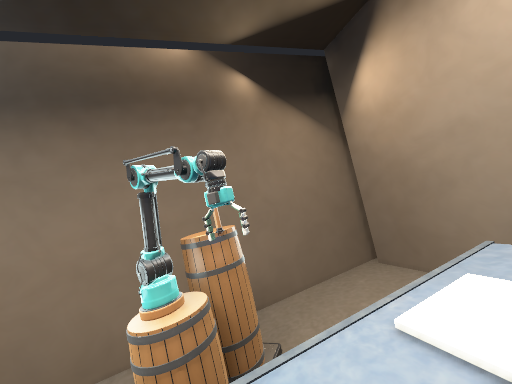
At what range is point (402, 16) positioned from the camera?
6.746ft

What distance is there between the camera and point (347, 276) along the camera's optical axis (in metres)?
2.671

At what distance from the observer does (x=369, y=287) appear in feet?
7.503

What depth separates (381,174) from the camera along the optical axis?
2.572 meters

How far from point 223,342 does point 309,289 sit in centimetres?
158.7

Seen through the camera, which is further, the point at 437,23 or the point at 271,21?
the point at 271,21

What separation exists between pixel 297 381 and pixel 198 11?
2.609 meters

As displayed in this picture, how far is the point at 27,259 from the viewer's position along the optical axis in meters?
1.737

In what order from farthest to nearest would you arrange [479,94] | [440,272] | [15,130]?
[15,130]
[479,94]
[440,272]

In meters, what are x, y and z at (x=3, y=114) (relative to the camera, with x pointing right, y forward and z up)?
(-2.064, 1.795, 0.633)

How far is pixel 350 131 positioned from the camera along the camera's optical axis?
9.348 ft

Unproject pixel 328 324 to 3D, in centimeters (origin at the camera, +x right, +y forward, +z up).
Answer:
(60.8, 184.1, -111.1)

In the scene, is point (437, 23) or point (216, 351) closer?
point (216, 351)

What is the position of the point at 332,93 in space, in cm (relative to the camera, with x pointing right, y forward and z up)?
(109.0, 313.0, 140.3)

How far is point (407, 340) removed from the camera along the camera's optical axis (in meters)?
0.512

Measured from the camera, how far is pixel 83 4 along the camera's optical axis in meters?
1.698

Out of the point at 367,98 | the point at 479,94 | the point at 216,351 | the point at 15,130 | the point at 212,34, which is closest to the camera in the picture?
the point at 216,351

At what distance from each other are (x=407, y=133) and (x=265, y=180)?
153.3cm

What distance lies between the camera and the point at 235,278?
129.5 cm

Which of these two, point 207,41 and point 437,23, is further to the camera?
point 207,41

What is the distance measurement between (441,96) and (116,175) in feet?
9.782

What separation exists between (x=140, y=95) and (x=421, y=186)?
2955 mm

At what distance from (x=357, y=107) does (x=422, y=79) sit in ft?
2.399
